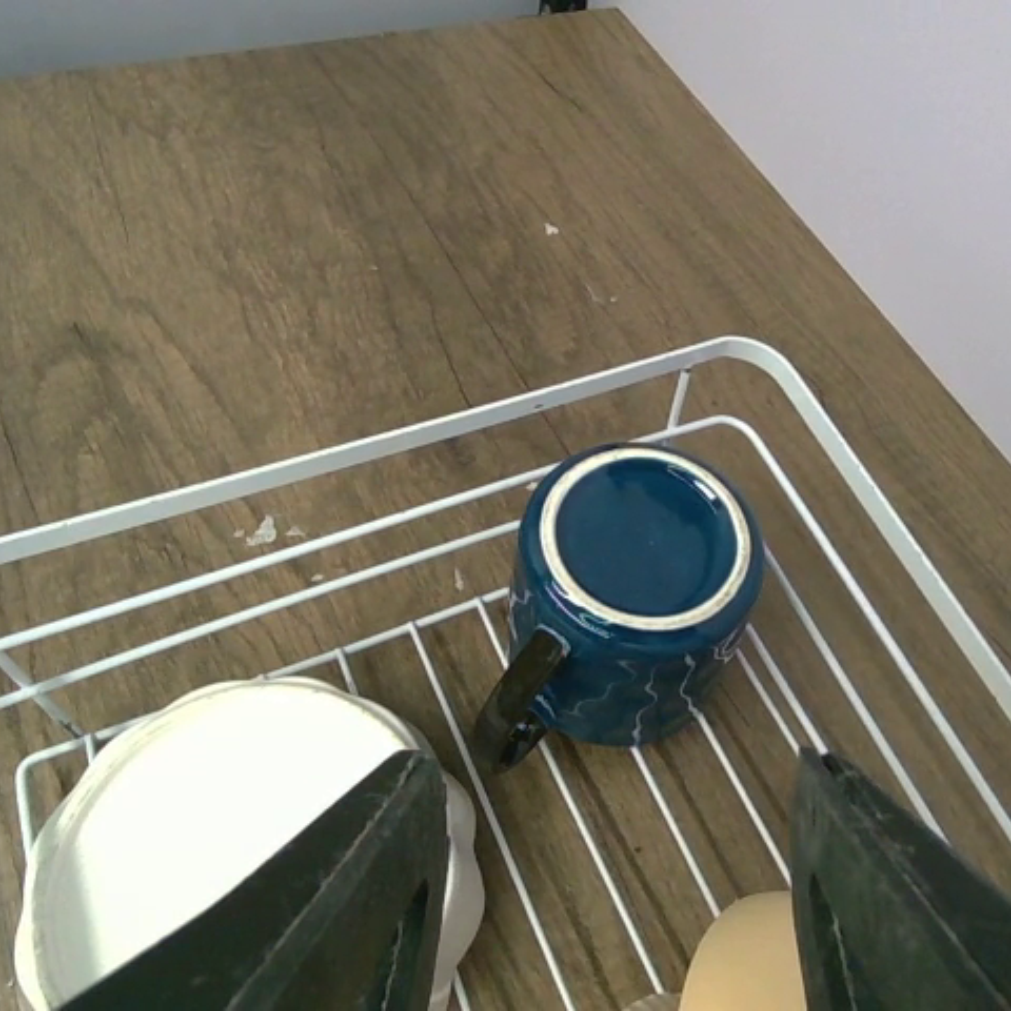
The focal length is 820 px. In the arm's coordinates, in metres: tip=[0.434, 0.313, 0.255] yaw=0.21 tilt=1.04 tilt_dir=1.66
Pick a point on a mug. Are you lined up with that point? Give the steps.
Mug: pixel (641, 552)
Going straight down, the gripper lands at: (480, 968)
Offset right in the picture ≈ 0.034 m
Offset up in the picture ≈ 0.112 m
Picture right, in the arm's axes = (cos(yaw), sin(yaw)) = (cos(0.21), sin(0.21)) = (0.978, 0.208)
Picture up, in the arm's axes = (-sin(yaw), cos(yaw)) = (-0.208, 0.978)
Move = offset right × picture right + offset up × picture up = 0.034 × (0.978, 0.208) + 0.112 × (-0.208, 0.978) = (0.010, 0.117) m
New position = tip + move = (0.434, 0.313) + (0.010, 0.117) = (0.444, 0.430) m
Distance to move = √(0.010² + 0.117²) = 0.117 m
Lined up (within 0.02 m)? 0.117 ≥ 0.02, so no
